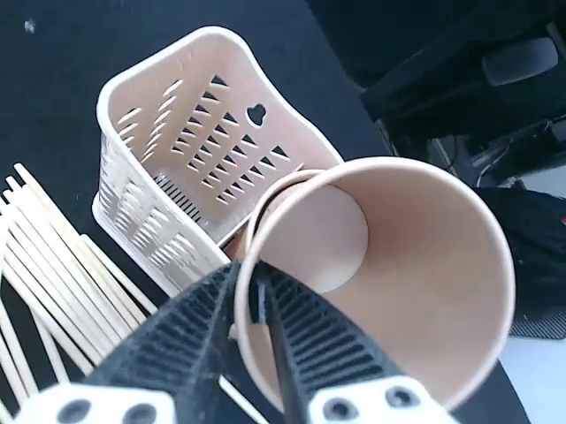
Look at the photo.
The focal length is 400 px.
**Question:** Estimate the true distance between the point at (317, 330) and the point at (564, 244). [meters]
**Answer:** 0.933 m

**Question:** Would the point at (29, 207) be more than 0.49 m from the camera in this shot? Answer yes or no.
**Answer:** no

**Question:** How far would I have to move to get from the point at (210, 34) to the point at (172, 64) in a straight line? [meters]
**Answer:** 0.023 m

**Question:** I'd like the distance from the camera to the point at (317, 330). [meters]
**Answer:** 0.100 m

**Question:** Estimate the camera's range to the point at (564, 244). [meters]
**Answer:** 0.829 m

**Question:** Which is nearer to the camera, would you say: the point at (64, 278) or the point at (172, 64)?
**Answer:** the point at (172, 64)

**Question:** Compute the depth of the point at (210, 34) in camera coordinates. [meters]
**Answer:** 0.190 m

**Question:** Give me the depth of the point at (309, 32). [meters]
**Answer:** 0.390 m

